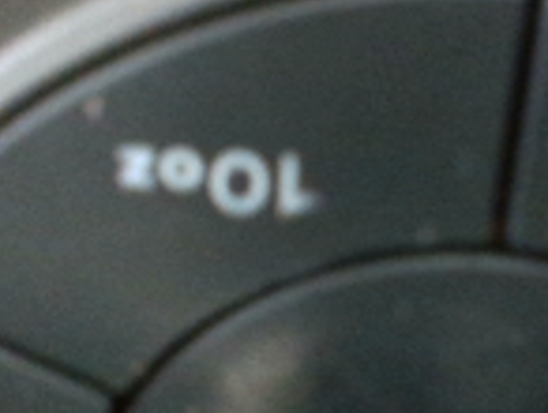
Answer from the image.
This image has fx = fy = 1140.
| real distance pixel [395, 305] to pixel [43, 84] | 1.9 centimetres |
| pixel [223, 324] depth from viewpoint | 5.6 centimetres |
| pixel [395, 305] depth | 5.5 centimetres |
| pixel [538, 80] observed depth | 4.8 centimetres |
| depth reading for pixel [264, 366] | 5.7 centimetres |
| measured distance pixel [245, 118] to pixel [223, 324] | 1.1 centimetres |
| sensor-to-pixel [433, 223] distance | 5.2 centimetres |
